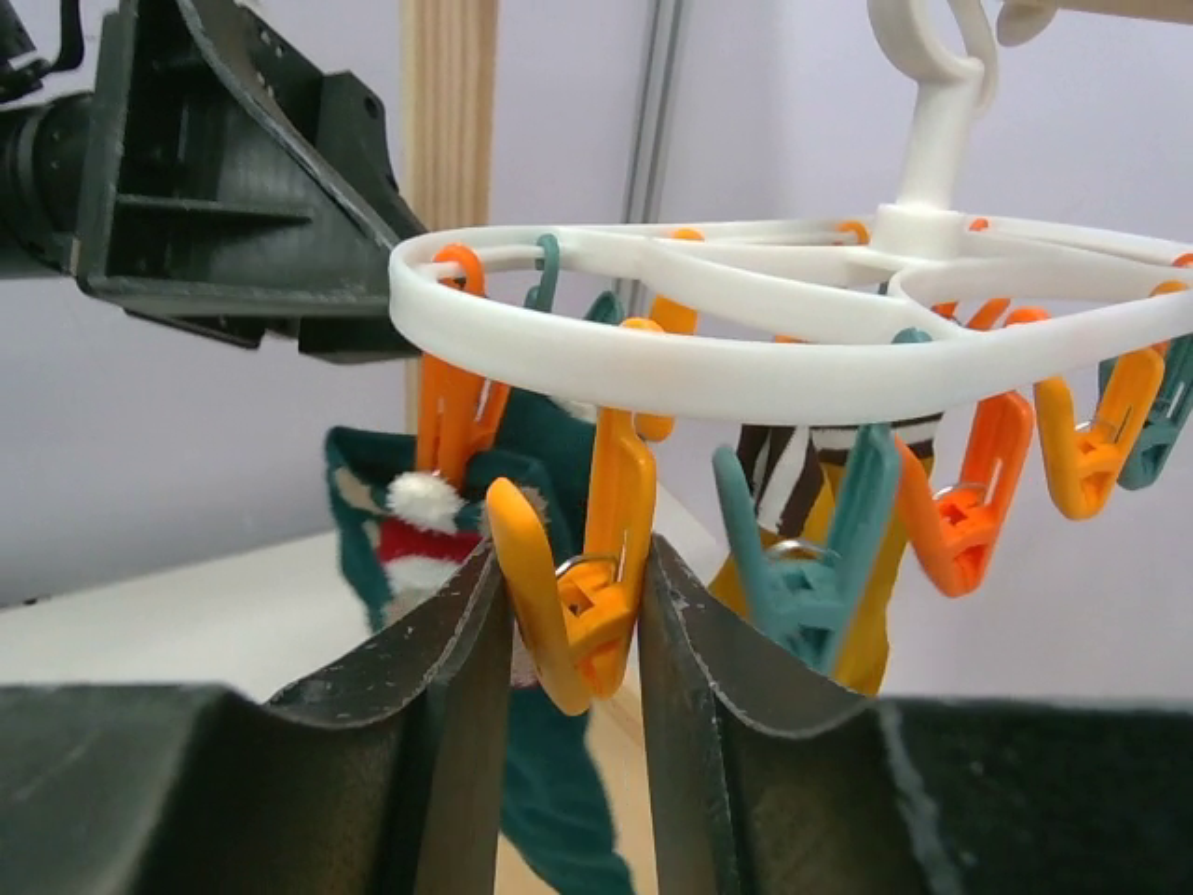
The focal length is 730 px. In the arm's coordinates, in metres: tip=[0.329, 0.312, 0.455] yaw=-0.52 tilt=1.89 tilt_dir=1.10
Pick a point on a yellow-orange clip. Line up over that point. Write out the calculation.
Yellow-orange clip: pixel (578, 606)
Going straight down, the gripper lands at: (578, 552)
Error right in the picture: about -0.001 m
Error up in the picture: about -0.022 m
Picture right, in the arm's axes = (cos(yaw), sin(yaw)) = (cos(-0.52), sin(-0.52)) = (0.868, -0.497)
Picture up, in the arm's axes = (-sin(yaw), cos(yaw)) = (0.497, 0.868)
Move = error right * picture right + error up * picture up = -0.001 * (0.868, -0.497) + (-0.022) * (0.497, 0.868) = (-0.012, -0.019) m
New position = tip + move = (0.329, 0.312) + (-0.012, -0.019) = (0.317, 0.293) m
Distance to move = sqrt((-0.012)^2 + (-0.019)^2) = 0.022 m
Lined up already (within 0.02 m)? 0.022 >= 0.02, so no
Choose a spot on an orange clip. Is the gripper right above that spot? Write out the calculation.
Orange clip: pixel (457, 414)
Going straight down, the gripper lands at: (578, 552)
Error right in the picture: about -0.031 m
Error up in the picture: about 0.041 m
Picture right, in the arm's axes = (cos(yaw), sin(yaw)) = (cos(-0.52), sin(-0.52)) = (0.868, -0.497)
Picture up, in the arm's axes = (-sin(yaw), cos(yaw)) = (0.497, 0.868)
Move = error right * picture right + error up * picture up = -0.031 * (0.868, -0.497) + 0.041 * (0.497, 0.868) = (-0.007, 0.051) m
New position = tip + move = (0.329, 0.312) + (-0.007, 0.051) = (0.322, 0.363) m
Distance to move = sqrt((-0.007)^2 + 0.051^2) = 0.051 m
Lined up (within 0.02 m)? 0.051 >= 0.02, so no
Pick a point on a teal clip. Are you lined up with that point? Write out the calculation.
Teal clip: pixel (1169, 411)
Going straight down, the gripper lands at: (578, 552)
Error right in the picture: about 0.182 m
Error up in the picture: about 0.080 m
Picture right, in the arm's axes = (cos(yaw), sin(yaw)) = (cos(-0.52), sin(-0.52)) = (0.868, -0.497)
Picture up, in the arm's axes = (-sin(yaw), cos(yaw)) = (0.497, 0.868)
Move = error right * picture right + error up * picture up = 0.182 * (0.868, -0.497) + 0.080 * (0.497, 0.868) = (0.198, -0.021) m
New position = tip + move = (0.329, 0.312) + (0.198, -0.021) = (0.527, 0.291) m
Distance to move = sqrt(0.198^2 + (-0.021)^2) = 0.199 m
Lined up (within 0.02 m)? 0.199 >= 0.02, so no
